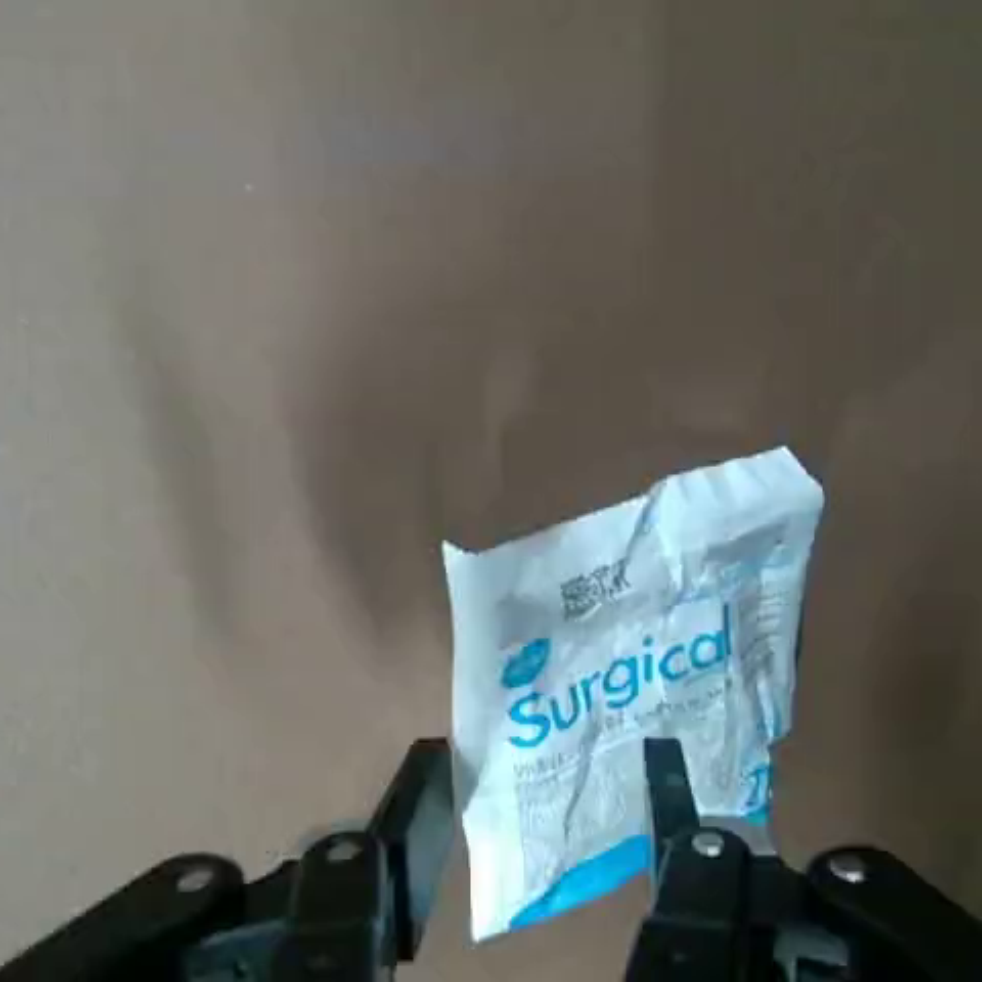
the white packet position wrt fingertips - 0.5 in right, then 0.6 in up, then 0.2 in forward.
